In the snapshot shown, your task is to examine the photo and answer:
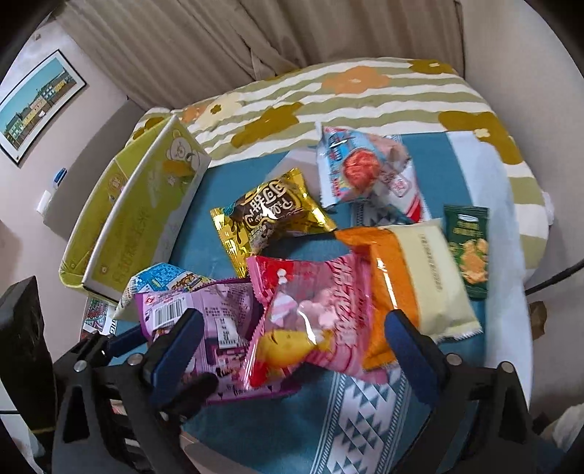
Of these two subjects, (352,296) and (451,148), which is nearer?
(352,296)

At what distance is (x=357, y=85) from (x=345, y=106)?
0.169 m

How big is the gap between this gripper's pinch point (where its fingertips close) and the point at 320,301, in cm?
2.4

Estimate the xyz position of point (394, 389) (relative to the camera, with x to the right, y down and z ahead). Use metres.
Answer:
(0.083, 0.116, 0.144)

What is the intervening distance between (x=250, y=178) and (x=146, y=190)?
0.155 m

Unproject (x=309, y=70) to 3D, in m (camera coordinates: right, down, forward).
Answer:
(0.080, -0.857, 0.817)

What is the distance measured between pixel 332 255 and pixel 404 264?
0.089 metres

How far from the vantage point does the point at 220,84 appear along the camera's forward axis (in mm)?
1129

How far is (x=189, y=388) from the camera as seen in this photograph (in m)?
0.104

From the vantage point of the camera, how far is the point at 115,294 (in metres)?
0.205

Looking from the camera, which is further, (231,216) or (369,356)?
(231,216)

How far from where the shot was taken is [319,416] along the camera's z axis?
0.154 meters

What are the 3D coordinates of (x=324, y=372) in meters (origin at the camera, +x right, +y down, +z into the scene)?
(0.027, 0.106, 0.172)

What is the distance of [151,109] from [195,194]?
1.379 m

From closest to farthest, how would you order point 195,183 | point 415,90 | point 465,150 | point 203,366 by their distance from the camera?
point 203,366
point 465,150
point 195,183
point 415,90

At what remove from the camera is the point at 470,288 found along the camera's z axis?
147 millimetres

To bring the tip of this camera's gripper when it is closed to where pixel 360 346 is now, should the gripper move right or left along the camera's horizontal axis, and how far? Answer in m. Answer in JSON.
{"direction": "right", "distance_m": 0.044}

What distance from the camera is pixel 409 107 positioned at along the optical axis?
0.526 metres

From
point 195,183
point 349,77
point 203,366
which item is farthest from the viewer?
point 349,77

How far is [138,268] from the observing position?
9.44 inches

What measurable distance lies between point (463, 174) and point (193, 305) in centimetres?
30.9

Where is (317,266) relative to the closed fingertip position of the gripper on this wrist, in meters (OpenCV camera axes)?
(0.017, -0.024, 0.034)

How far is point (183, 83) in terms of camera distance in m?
1.077

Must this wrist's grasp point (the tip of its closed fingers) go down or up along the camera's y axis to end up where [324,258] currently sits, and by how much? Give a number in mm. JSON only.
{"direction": "up", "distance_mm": 27}

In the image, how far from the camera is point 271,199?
20.6cm

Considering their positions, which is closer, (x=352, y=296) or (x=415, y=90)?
(x=352, y=296)

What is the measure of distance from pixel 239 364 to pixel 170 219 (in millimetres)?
246
